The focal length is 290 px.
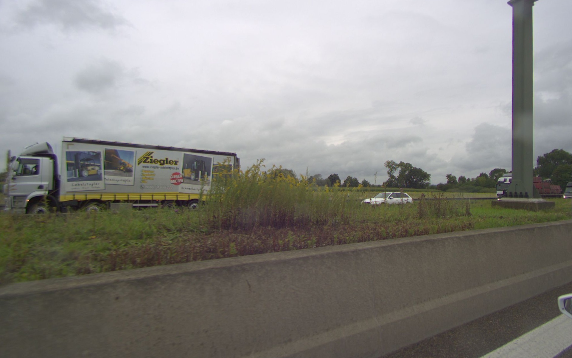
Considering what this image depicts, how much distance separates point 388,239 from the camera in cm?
299

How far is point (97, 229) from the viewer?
321 cm

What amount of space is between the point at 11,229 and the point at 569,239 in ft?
26.4

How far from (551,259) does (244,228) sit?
4.84 metres

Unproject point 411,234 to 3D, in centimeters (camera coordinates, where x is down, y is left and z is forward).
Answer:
(57, -137, 327)

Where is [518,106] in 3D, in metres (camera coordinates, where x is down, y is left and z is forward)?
(-2.13, -6.81, 8.68)

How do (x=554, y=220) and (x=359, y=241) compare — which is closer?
(x=359, y=241)

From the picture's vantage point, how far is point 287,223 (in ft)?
13.6

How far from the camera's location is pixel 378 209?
6137mm

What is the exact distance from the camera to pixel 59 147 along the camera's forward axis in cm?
1433

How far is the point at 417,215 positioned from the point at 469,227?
4.19 ft

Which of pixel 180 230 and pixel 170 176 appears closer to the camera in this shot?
pixel 180 230

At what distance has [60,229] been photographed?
317 centimetres

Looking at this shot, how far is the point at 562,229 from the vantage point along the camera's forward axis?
503 cm

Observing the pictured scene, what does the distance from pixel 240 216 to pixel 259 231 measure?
2.19ft

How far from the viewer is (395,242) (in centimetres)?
291

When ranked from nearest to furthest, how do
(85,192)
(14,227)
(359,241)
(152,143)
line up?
(359,241) → (14,227) → (85,192) → (152,143)

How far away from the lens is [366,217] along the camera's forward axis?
5481 mm

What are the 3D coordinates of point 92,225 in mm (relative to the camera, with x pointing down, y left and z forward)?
(482, 2197, 3296)

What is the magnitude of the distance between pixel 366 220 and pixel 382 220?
2.27 ft

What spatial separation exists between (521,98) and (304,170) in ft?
25.7

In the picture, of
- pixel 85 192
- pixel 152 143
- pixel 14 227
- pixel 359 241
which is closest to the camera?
pixel 359 241

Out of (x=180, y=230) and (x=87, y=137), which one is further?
(x=87, y=137)
